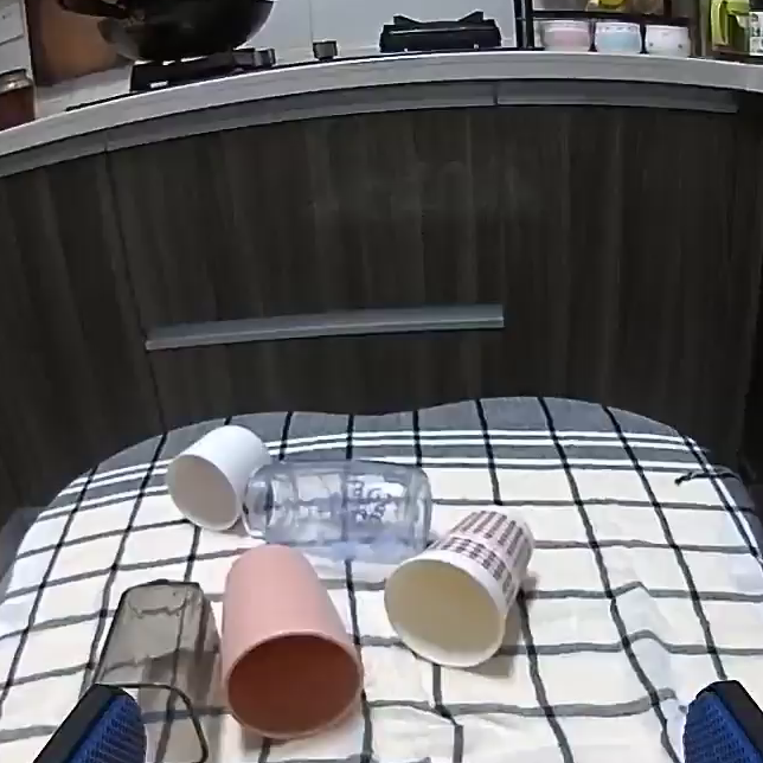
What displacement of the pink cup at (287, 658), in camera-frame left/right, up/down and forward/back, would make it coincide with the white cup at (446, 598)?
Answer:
Right: 8.8cm, up: 3.0cm, forward: 2.3cm
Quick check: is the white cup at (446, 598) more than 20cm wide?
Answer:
No
